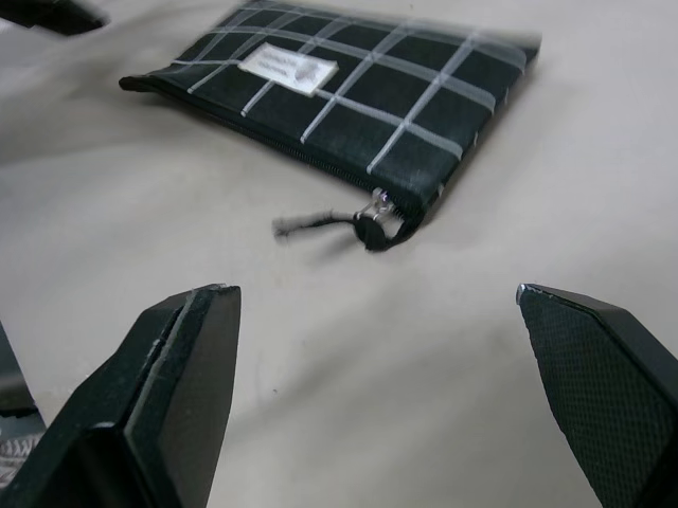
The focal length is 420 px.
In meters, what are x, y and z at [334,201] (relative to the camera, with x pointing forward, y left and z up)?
(0.193, 0.000, 0.024)

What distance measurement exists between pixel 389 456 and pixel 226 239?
0.116 metres

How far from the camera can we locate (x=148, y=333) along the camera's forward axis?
0.220 ft

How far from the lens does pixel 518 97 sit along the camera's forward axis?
0.209m

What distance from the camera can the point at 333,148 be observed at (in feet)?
0.630

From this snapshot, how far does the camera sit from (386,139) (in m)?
0.189

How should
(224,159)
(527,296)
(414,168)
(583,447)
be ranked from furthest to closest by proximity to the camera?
(224,159) → (414,168) → (527,296) → (583,447)

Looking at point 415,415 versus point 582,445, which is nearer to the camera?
point 582,445

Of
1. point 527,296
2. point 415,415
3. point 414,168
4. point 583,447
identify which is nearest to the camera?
point 583,447

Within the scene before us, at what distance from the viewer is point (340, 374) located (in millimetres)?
149

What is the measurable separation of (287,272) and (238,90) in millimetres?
118

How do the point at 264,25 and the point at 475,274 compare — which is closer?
the point at 475,274

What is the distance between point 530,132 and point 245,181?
139 millimetres

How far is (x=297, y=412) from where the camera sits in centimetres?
14.2

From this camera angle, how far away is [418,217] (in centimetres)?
17.4

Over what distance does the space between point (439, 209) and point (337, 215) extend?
4.4cm

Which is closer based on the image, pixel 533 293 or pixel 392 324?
pixel 533 293

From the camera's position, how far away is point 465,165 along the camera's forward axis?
0.625 feet

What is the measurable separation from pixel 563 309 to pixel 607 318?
0.010m

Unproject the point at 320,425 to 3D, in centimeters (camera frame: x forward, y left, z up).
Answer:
(13.7, 0.4, -5.7)

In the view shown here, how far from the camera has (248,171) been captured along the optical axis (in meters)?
0.215

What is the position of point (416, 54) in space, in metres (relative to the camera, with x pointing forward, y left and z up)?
(0.216, -0.043, 0.104)

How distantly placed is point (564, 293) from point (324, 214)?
0.377ft
